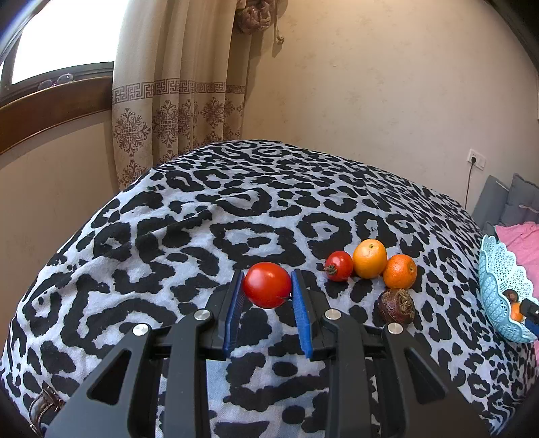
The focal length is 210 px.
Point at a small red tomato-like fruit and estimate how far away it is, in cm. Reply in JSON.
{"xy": [266, 283], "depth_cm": 11.0}
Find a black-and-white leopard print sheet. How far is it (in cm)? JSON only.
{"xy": [221, 209], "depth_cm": 23.5}
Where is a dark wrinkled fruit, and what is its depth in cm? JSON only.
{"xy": [395, 303], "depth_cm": 14.6}
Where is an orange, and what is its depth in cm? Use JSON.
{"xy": [369, 257], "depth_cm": 17.8}
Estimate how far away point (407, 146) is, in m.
0.930
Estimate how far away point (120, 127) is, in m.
0.450
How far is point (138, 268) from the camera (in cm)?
15.9
